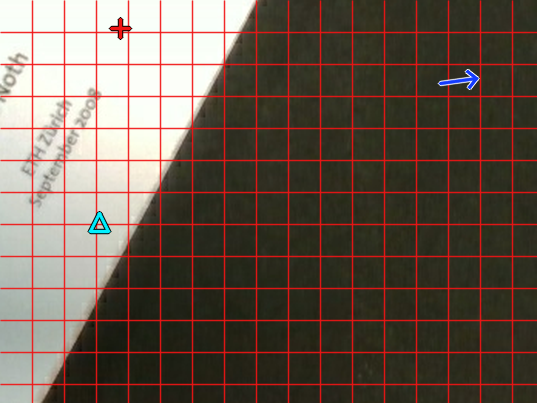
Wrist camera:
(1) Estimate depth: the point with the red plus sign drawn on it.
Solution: 8.7 inches
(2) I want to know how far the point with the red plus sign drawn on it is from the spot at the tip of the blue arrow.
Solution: 3.3 inches
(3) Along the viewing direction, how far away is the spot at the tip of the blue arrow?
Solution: 9.0 inches
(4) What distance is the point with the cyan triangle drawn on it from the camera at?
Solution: 8.6 inches
